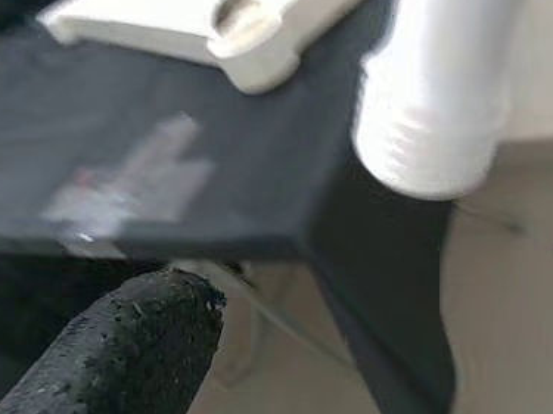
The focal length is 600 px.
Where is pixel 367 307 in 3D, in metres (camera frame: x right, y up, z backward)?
(0.063, -0.069, -0.409)

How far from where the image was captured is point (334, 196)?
392mm

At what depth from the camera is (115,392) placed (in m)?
0.071

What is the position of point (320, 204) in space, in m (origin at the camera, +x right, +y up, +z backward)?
(0.028, 0.001, -0.382)

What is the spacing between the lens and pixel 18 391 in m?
0.070

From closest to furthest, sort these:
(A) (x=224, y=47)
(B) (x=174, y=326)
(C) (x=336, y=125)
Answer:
(B) (x=174, y=326)
(C) (x=336, y=125)
(A) (x=224, y=47)

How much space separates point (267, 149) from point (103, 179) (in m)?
0.189

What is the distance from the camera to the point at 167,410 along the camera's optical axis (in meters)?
0.082

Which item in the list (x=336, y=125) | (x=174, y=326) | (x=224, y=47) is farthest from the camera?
(x=224, y=47)

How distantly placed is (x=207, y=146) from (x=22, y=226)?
20.9 cm

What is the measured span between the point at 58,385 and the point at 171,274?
0.031 metres

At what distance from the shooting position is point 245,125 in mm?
504

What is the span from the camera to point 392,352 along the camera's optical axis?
16.80 inches

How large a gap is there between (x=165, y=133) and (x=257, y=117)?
0.108 metres

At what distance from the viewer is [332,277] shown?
38.6cm

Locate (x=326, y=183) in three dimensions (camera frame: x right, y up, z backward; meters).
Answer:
(0.033, 0.015, -0.390)

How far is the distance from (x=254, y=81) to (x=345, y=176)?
17.0 centimetres

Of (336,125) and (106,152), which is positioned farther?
(106,152)

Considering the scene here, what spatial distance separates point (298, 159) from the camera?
0.425m

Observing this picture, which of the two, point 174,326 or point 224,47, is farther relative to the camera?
point 224,47

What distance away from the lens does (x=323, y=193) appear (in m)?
0.386

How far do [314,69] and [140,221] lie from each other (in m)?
0.188
